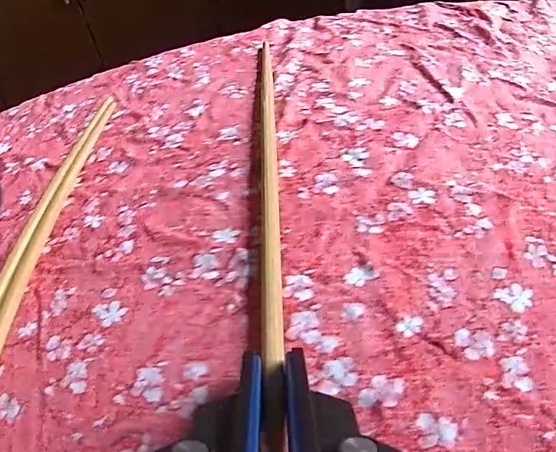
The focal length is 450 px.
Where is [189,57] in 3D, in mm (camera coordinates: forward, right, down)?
(287, -60, -116)

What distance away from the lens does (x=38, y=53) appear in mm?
1183

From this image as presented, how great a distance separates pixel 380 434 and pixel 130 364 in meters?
0.083

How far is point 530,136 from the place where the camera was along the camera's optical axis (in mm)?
191

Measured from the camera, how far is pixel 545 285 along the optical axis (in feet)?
0.442

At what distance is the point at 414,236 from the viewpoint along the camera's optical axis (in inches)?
6.25

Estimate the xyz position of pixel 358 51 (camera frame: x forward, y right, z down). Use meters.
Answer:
(0.265, 0.051, -0.111)

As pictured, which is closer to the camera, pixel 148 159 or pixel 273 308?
pixel 273 308

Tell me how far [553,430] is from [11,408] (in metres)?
0.179

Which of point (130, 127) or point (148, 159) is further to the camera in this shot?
point (130, 127)

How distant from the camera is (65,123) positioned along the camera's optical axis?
0.255 metres

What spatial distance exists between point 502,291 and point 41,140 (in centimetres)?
26.3

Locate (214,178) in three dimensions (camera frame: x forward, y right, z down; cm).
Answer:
(19.7, -2.8, -2.1)

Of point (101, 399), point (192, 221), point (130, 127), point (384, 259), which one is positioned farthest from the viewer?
point (130, 127)

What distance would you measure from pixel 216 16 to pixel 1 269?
1271 mm

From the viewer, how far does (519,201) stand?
0.163m

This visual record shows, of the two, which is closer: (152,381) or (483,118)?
(152,381)

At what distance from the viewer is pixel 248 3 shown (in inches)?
49.37

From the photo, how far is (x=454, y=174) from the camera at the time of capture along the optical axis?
0.178 m

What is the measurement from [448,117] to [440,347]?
0.125m

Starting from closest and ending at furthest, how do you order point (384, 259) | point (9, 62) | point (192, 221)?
1. point (384, 259)
2. point (192, 221)
3. point (9, 62)

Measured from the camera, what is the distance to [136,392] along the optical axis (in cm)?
13.1

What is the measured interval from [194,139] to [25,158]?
0.115 m
